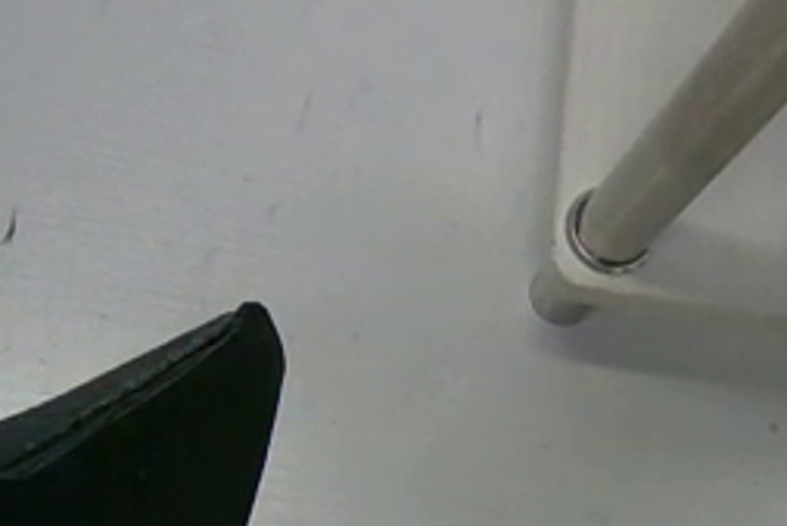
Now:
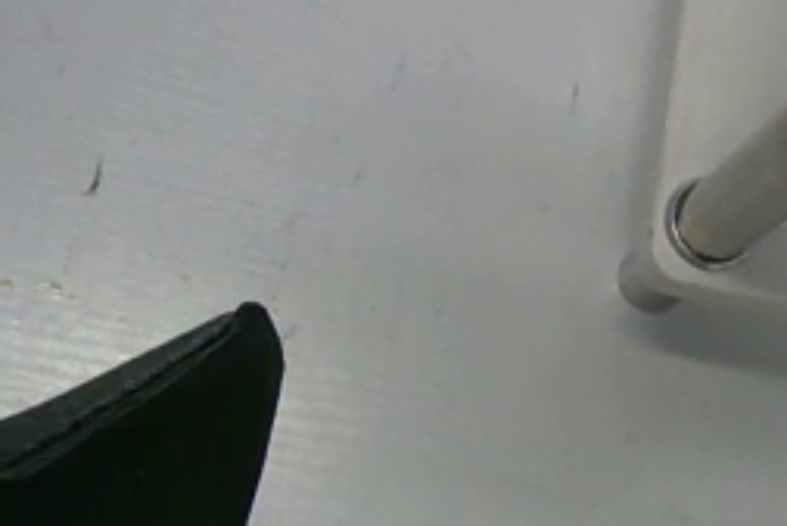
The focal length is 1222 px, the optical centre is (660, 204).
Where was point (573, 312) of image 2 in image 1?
[488, 329]
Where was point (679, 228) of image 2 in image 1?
[580, 235]
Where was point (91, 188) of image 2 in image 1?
[7, 237]
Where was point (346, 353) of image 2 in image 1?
hidden
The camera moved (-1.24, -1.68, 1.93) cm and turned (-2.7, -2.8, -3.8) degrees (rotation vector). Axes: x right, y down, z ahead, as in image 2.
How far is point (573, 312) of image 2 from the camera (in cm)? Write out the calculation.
Same point in image 1: (488, 329)
Lens distortion: small
With the camera's turn undone = (488, 329) rotated by (2.7, 2.8, 3.8) degrees = (543, 261)
Parallax in y = 261 − 312 = -51 px
Pixels from centre = 261 − 204 = 57 px
Depth = (focal length × move down − pixels from centre × move ahead) ÷ parallax = (1222 × (-1.68) − 57 × 1.93) ÷ (-51) = (-2052.96 − 110.01) ÷ (-51) = -2162.97 ÷ (-51) = 42.4 cm
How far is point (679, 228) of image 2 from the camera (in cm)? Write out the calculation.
Same point in image 1: (580, 235)
Lens distortion: small
With the camera's turn undone = (580, 235) rotated by (2.7, 2.8, 3.8) degrees = (640, 174)
Parallax in y = 174 − 228 = -54 px
Pixels from centre = 174 − 204 = -30 px
Depth = (focal length × move down − pixels from centre × move ahead) ÷ parallax = (1222 × (-1.68) − (-30) × 1.93) ÷ (-54) = (-2052.96 − (-57.9)) ÷ (-54) = -1995.06 ÷ (-54) = 36.9 cm
